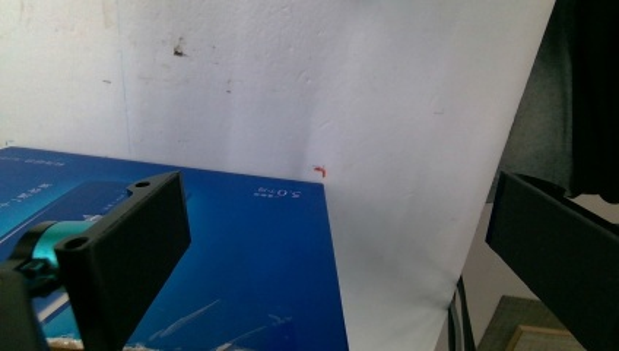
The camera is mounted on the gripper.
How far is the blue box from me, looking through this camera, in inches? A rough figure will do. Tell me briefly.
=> Close to 6 in.
